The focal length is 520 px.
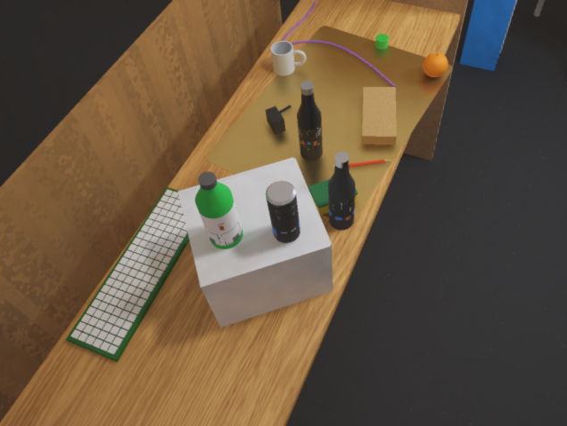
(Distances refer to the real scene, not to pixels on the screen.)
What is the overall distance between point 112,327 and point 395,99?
92.0 centimetres

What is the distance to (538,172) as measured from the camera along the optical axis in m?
2.134

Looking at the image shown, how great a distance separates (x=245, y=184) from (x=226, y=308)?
0.258 metres

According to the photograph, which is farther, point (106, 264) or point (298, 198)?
point (106, 264)

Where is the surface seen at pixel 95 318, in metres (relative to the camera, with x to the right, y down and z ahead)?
(-0.411, 0.229, 1.133)

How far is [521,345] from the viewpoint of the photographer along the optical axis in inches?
68.43

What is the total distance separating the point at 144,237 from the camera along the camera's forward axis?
124.1 centimetres

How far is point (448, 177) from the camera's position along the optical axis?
2.163 m

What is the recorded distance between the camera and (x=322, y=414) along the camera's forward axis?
1.674 meters

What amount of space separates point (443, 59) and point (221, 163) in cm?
68.6

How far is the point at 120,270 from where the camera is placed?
3.922ft

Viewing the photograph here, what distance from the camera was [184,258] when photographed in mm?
1217

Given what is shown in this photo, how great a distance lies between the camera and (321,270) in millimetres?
1041

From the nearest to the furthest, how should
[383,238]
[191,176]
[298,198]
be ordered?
[298,198] → [191,176] → [383,238]

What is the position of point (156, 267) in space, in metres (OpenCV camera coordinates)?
(-0.293, 0.125, 1.191)

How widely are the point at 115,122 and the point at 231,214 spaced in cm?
54.5

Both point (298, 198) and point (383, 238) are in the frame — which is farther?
point (383, 238)

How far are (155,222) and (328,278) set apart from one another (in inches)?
18.13

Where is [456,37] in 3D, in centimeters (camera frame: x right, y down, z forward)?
(57.7, -58.3, 170.6)

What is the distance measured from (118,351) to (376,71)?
103.4cm

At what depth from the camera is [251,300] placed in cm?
105.3

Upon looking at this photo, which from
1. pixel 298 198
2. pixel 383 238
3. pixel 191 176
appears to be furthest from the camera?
pixel 383 238

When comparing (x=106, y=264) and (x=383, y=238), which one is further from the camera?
(x=383, y=238)
